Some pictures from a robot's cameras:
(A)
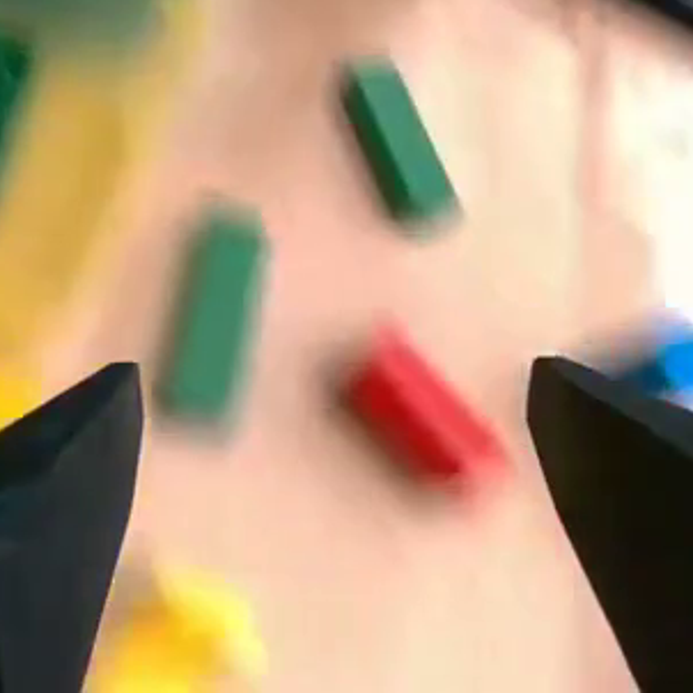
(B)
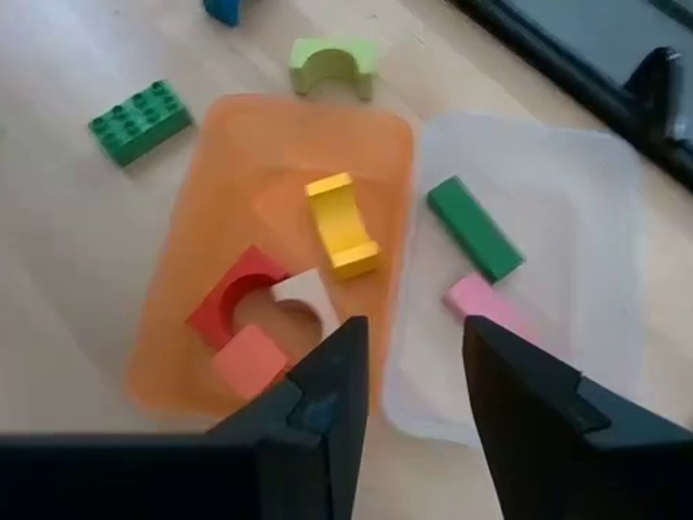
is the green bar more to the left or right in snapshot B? right
